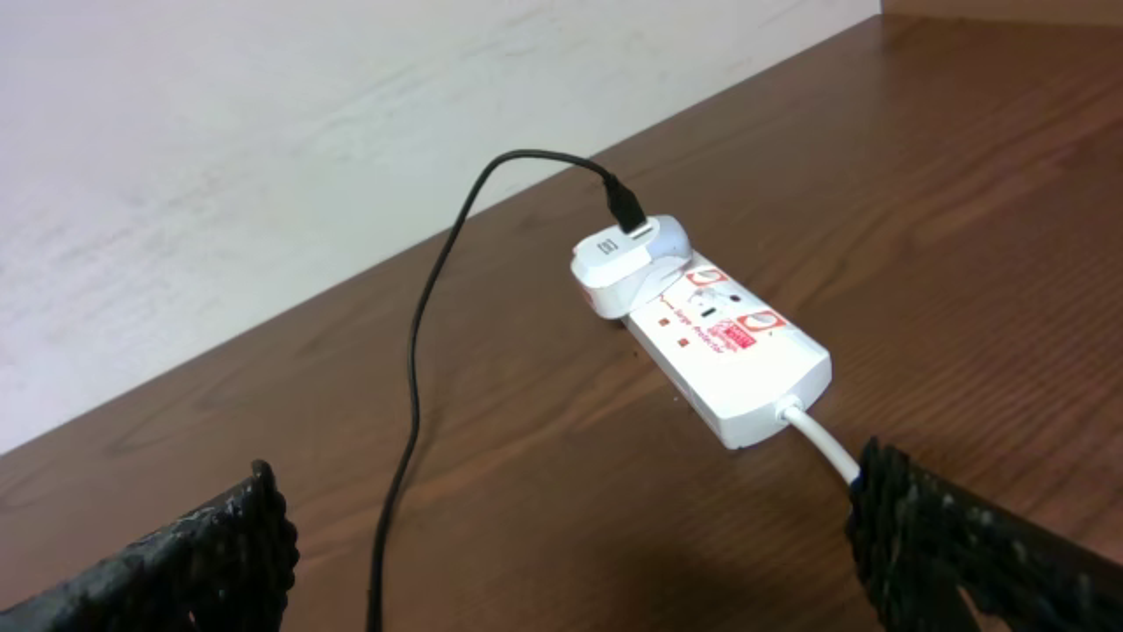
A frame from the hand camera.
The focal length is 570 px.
Find the true width of the white adapter at [629, 264]. Answer: 2.6 inches.
From this vantage point, how far off is the white adapter at [629, 264]? Answer: 12.6 inches.
